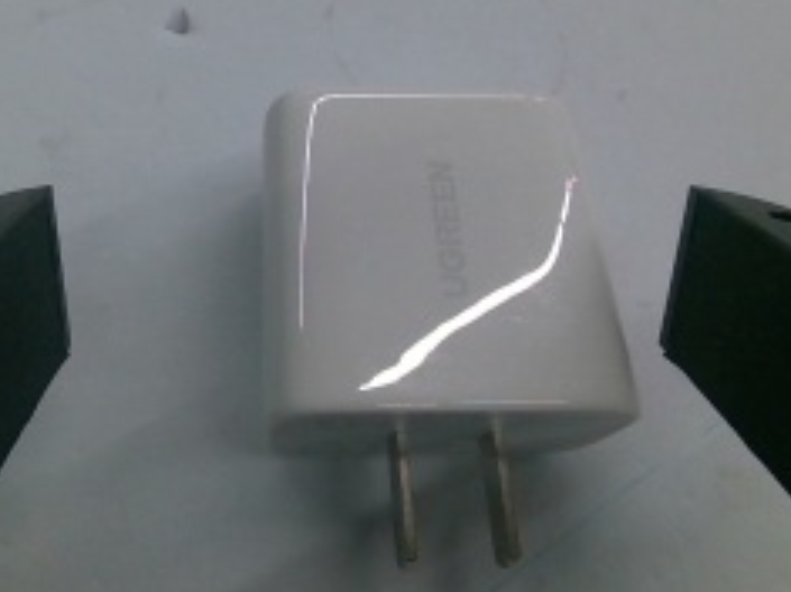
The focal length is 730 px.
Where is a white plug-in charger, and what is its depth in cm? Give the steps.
Position in the image: (439, 270)
Edge pixels: (267, 329), (621, 329)
Span in pixels = 621 - 267 = 354 px
Actual span ≈ 4.5 cm
Depth = focal length * actual span / span in pixels = 730 * 4.5 / 354 = 9.3 cm
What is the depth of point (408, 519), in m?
0.094
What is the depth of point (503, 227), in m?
0.098
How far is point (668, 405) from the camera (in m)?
0.116
